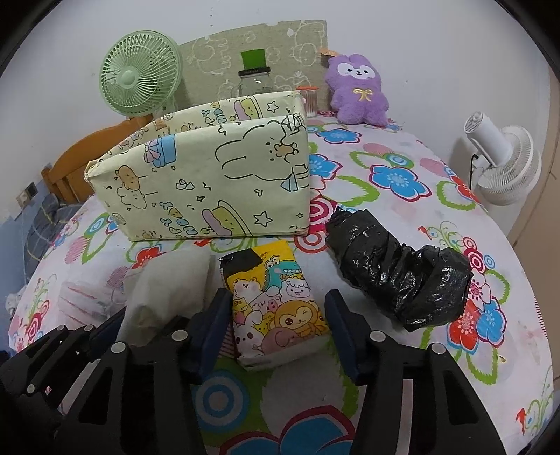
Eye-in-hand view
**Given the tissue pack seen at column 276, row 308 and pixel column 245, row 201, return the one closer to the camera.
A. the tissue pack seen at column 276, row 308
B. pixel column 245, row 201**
A. the tissue pack seen at column 276, row 308

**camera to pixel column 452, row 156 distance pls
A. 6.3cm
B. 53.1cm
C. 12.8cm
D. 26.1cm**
B. 53.1cm

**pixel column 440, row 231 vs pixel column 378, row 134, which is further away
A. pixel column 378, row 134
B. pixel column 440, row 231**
A. pixel column 378, row 134

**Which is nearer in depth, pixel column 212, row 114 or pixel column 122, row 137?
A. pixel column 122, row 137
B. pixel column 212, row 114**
B. pixel column 212, row 114

